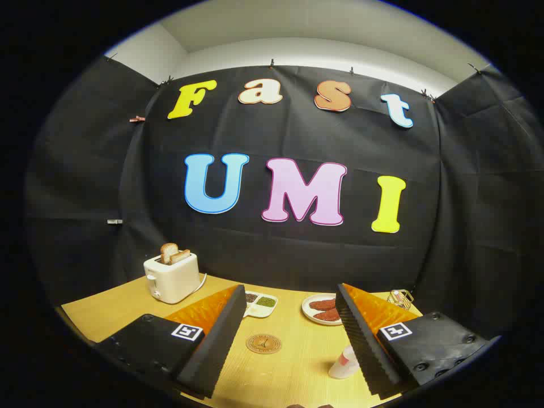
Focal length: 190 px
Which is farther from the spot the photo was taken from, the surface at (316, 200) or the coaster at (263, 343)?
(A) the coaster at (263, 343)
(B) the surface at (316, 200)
(B)
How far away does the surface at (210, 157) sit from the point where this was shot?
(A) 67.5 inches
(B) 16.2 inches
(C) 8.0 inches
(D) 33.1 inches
(D)
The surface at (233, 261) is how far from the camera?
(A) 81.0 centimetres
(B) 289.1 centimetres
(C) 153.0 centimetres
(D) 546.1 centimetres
(A)
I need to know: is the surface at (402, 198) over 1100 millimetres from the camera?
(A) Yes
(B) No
(B)
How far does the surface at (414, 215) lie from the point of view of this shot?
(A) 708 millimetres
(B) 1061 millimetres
(A)
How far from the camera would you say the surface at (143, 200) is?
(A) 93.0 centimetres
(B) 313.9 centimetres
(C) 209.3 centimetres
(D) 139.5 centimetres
(A)
